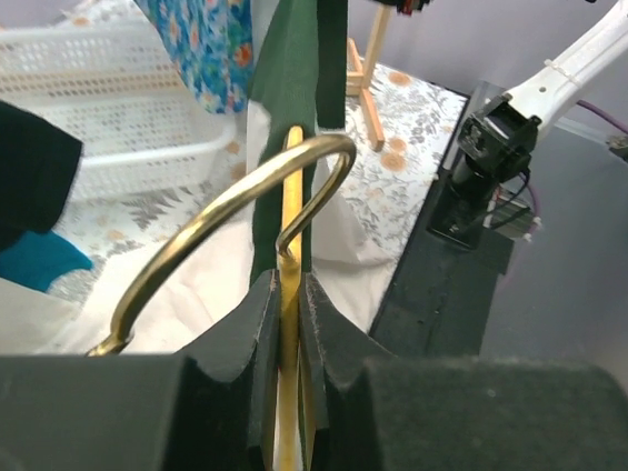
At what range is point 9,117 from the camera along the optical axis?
0.229 meters

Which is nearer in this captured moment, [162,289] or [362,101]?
[162,289]

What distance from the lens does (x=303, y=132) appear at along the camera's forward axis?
0.176 metres

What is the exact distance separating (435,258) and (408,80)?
38.1 cm

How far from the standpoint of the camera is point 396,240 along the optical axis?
58.0 centimetres

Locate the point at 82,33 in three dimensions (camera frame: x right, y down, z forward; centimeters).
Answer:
(-32.0, -27.9, 57.8)

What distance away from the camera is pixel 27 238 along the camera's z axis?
0.325 metres

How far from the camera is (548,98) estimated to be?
1.677 ft

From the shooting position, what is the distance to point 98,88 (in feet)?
2.074

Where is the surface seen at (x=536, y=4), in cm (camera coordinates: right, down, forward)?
(35.2, -36.6, 69.5)

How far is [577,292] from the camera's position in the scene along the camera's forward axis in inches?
22.78

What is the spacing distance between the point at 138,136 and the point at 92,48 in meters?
0.139

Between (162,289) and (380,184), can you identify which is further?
(380,184)

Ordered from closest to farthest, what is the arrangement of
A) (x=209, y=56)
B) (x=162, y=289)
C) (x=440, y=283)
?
(x=209, y=56), (x=162, y=289), (x=440, y=283)

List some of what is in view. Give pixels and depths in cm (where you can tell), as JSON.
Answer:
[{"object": "hanger", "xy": [293, 202]}, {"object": "shirt", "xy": [292, 69], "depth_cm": 19.4}, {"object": "brass hook", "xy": [223, 213]}]

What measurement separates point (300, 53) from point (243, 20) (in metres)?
0.253

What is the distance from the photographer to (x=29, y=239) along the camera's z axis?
32.8 cm

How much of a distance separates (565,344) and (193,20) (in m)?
0.565
